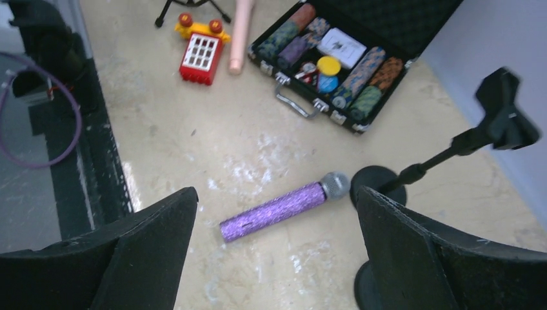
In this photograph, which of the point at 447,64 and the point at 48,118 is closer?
the point at 48,118

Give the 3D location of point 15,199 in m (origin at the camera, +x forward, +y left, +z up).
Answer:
(0.464, 0.441, -0.069)

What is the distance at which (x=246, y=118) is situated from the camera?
0.567 meters

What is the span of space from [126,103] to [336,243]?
19.10 inches

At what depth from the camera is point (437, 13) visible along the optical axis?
547mm

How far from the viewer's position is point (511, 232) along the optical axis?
535mm

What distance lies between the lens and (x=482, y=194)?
55.8 cm

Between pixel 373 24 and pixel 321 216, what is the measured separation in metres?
0.439

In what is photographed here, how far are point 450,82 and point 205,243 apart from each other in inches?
25.19

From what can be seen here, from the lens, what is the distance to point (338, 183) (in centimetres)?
48.5

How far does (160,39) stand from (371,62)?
0.463m

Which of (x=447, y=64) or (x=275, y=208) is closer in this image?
(x=275, y=208)

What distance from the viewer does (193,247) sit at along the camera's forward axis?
1.548 feet

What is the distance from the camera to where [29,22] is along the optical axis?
0.421 metres

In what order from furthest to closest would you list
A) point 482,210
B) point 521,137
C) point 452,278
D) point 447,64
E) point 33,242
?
point 447,64
point 482,210
point 33,242
point 521,137
point 452,278

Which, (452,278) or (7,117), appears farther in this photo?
(7,117)

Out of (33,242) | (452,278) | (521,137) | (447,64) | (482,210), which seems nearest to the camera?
(452,278)

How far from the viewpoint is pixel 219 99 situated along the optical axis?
576mm

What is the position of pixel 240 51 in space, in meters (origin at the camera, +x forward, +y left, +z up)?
(0.591, 0.080, 0.227)

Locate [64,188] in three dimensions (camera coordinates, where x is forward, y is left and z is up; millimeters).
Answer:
(478, 369, -52)

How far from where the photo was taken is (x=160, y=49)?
60.7 cm

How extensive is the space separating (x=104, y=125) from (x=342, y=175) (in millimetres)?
457

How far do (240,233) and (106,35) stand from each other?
1.720ft
